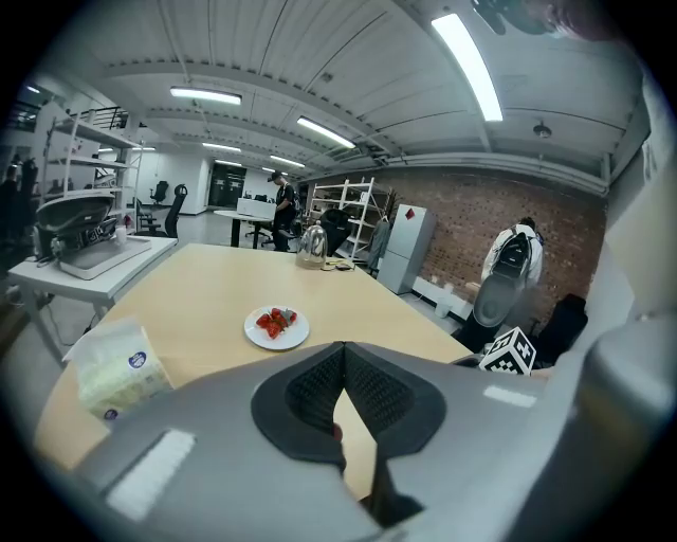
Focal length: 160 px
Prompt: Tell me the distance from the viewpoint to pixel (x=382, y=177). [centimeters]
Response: Roughly 353.9 cm.

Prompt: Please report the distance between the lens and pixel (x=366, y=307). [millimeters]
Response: Approximately 565 mm.

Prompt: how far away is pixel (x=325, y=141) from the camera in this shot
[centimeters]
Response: 337.2 cm, roughly.

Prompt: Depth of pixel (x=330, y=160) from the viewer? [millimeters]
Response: Maybe 4347 mm.

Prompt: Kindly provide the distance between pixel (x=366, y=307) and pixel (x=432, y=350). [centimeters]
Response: roughly 26.0 cm

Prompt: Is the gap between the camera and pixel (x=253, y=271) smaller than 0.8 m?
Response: yes

